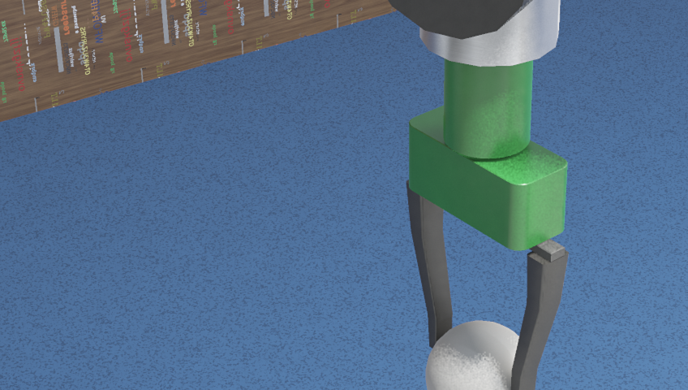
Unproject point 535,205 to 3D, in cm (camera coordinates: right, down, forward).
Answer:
(10.4, 0.6, 97.1)

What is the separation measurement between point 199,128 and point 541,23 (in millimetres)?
2778

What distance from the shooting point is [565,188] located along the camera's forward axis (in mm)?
983

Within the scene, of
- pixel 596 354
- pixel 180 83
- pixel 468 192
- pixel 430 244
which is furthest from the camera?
pixel 180 83

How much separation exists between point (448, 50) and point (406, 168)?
2.58m

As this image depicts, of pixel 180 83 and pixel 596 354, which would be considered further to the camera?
pixel 180 83

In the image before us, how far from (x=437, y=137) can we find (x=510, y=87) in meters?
0.07

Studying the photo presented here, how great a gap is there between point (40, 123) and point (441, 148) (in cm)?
280.6

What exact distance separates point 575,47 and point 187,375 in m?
1.42

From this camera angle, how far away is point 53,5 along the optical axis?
3.67 metres

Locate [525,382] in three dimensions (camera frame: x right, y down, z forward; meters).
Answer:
(0.106, 0.109, 1.044)

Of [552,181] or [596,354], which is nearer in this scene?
[552,181]

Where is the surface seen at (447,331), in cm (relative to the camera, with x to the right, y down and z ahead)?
(6.3, 8.3, 108.4)

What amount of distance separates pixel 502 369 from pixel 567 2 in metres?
3.19

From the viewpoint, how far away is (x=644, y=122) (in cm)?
365.9

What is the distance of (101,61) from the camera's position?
12.440ft

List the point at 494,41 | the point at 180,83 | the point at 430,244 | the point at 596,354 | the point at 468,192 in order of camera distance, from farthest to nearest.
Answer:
1. the point at 180,83
2. the point at 596,354
3. the point at 430,244
4. the point at 468,192
5. the point at 494,41

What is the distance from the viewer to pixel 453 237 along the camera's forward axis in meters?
3.29

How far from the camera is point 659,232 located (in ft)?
10.80

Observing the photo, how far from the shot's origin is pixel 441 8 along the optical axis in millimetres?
909

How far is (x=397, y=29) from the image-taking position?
406.7 cm

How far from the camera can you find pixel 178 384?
2925 mm
